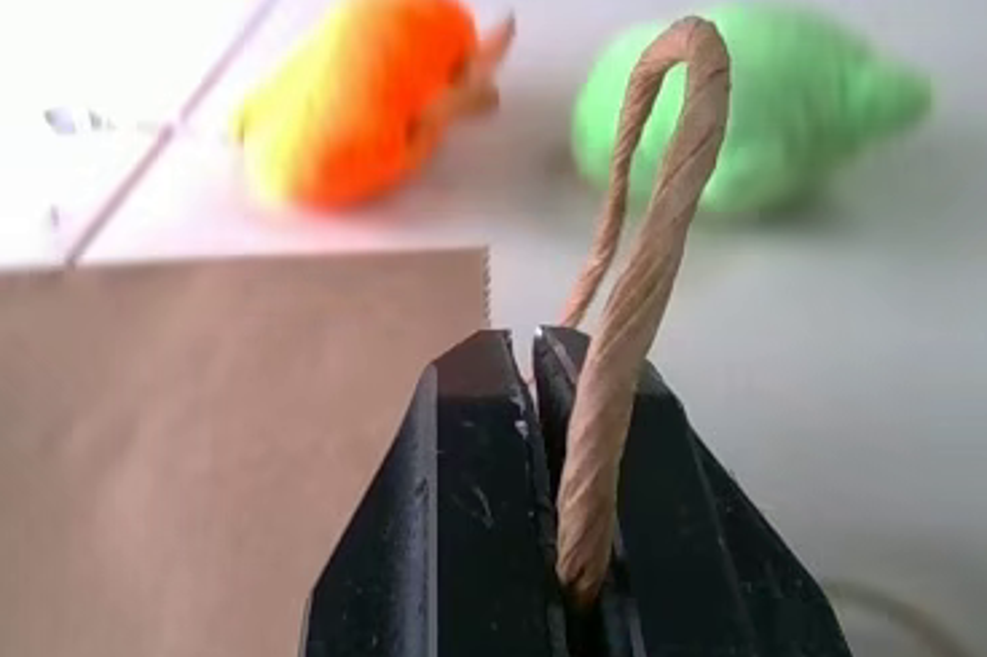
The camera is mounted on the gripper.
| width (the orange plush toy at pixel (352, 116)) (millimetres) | 54 |
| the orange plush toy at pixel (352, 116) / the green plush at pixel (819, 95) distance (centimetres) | 13.8 |
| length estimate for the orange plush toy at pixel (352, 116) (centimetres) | 9.3 |
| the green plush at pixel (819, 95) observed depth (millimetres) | 304 |
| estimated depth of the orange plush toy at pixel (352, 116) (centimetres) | 32.6 |
